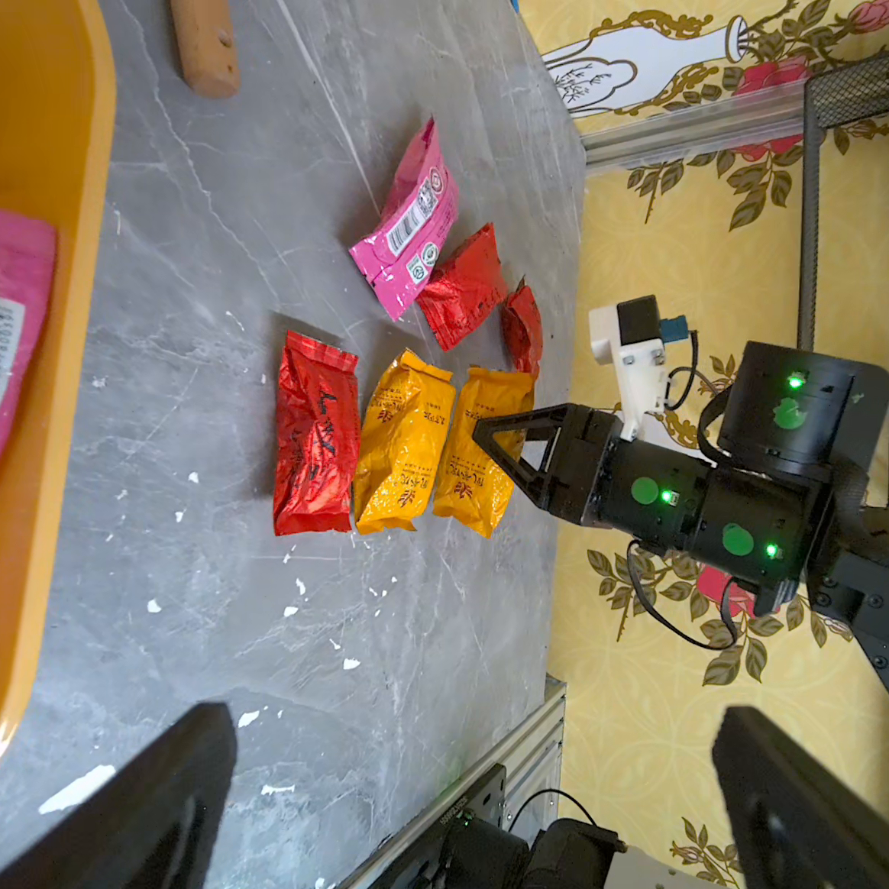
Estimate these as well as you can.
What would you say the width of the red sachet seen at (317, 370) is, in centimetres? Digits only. 4
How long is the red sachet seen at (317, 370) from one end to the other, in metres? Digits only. 0.10
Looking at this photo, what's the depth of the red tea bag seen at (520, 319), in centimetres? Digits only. 49
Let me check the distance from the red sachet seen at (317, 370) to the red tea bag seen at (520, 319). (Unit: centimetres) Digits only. 26
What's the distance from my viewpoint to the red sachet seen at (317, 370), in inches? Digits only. 11
